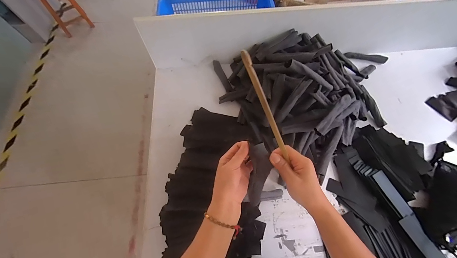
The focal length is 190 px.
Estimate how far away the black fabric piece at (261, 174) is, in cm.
40.6
